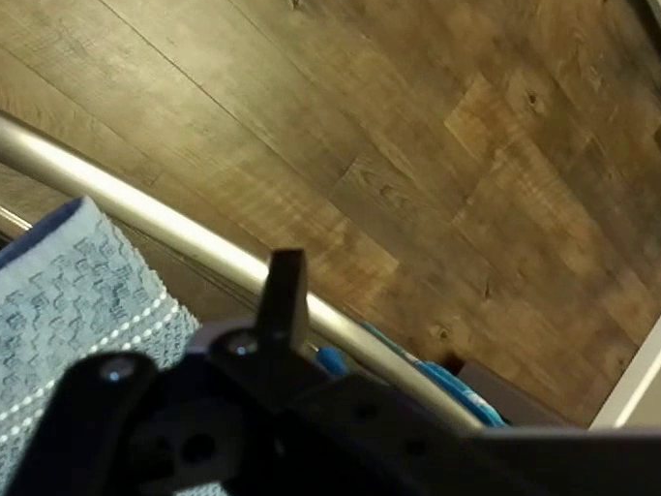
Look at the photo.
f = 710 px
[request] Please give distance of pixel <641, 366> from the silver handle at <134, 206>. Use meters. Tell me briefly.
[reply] About 2.16 m, straight-line.
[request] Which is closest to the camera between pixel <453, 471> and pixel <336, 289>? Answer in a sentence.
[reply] The nearer one is pixel <453, 471>.
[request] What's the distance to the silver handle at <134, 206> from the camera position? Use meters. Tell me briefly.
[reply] 0.39 m, roughly.
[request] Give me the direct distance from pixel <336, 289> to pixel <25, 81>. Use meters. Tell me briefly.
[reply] 0.74 m or so.
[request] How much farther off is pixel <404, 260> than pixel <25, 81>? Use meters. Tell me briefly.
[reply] by 0.54 m
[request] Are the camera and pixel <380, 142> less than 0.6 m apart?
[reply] no
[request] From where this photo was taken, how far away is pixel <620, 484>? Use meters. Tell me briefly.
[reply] About 0.09 m from the camera.
